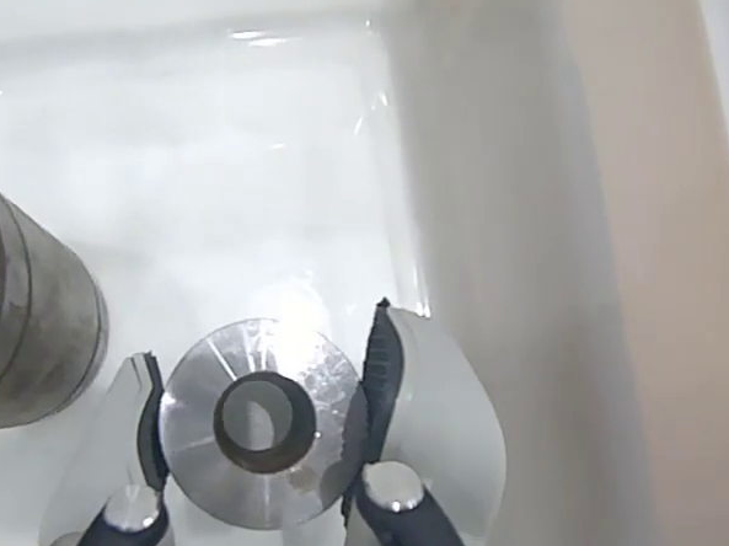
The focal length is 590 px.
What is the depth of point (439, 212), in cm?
15.3
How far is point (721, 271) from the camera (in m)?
0.068
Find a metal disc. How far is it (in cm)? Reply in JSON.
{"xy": [250, 455], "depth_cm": 10.7}
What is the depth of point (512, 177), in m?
0.116
